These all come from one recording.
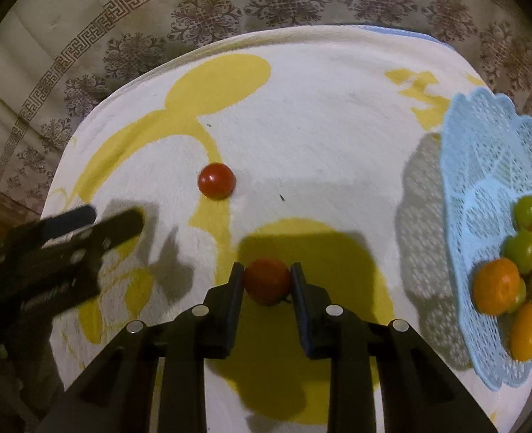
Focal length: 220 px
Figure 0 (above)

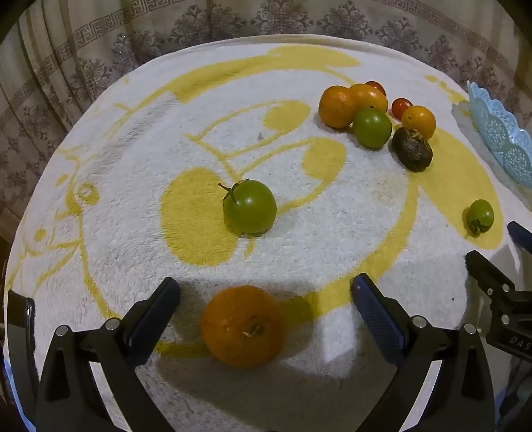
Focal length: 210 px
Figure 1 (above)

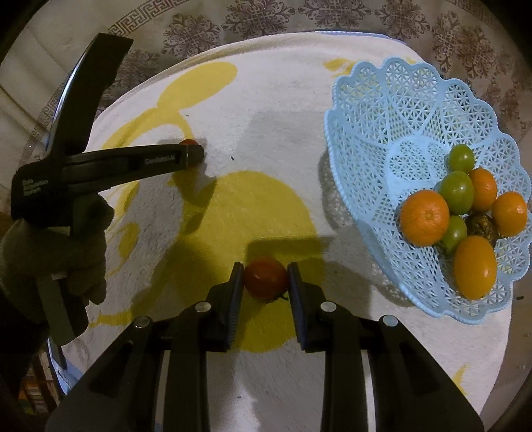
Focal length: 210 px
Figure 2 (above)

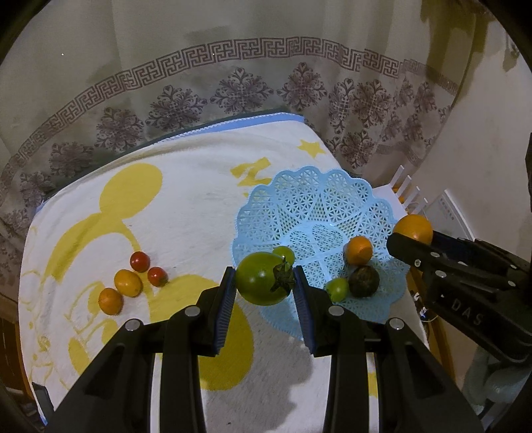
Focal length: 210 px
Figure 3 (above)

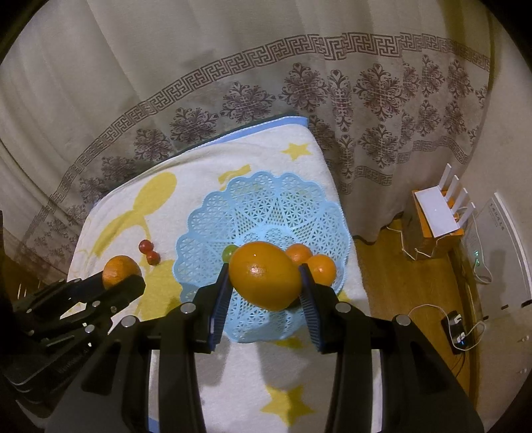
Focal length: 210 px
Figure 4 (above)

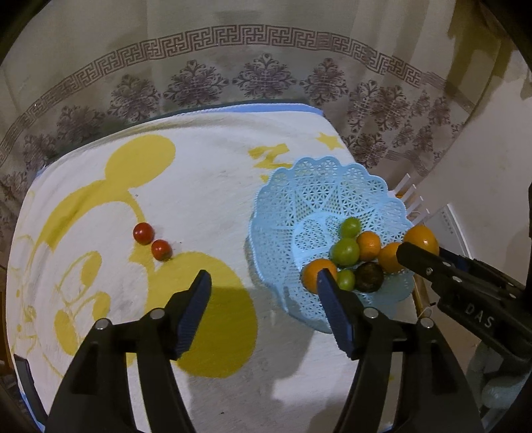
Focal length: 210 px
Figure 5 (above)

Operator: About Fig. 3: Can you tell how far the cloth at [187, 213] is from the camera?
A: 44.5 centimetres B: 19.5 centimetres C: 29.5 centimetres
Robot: C
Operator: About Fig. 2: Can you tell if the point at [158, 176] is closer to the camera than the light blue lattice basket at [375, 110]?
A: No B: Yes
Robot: A
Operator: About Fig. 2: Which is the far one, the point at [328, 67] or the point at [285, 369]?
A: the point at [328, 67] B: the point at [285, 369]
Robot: A
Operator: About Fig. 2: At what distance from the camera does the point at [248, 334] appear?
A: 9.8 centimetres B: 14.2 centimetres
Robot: B
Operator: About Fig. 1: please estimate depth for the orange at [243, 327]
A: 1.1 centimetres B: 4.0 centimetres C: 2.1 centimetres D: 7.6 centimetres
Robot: D
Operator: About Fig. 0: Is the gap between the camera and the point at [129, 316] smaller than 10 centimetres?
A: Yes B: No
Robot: B
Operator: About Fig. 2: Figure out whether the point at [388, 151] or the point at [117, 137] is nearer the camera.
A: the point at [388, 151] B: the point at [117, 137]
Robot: A
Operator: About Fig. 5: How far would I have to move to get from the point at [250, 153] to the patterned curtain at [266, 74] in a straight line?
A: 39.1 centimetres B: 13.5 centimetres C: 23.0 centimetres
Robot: C
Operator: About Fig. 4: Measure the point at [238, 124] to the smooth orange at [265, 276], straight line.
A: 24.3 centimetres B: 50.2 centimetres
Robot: B
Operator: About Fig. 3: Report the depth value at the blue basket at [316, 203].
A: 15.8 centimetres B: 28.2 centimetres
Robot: B
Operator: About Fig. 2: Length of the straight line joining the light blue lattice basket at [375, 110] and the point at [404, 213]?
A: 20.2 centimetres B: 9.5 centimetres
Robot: B
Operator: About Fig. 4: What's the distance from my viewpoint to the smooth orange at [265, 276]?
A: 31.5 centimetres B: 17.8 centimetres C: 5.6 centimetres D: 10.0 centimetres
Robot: D
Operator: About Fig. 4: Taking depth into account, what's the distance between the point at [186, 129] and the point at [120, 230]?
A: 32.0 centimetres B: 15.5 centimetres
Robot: A
